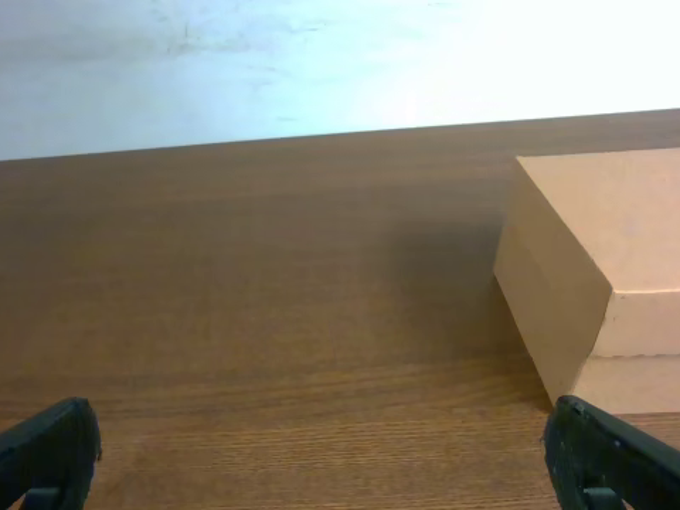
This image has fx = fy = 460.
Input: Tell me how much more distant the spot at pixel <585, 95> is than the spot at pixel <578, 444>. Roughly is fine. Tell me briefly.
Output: 20 inches farther.
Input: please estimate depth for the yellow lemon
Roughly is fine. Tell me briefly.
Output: This photo doesn't show any yellow lemon.
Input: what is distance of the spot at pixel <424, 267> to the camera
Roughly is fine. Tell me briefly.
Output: Maybe 15 inches.
